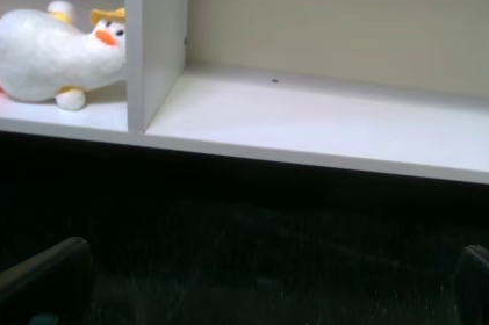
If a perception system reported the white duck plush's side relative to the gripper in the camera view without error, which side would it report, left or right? left
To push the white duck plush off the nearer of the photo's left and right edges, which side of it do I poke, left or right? right
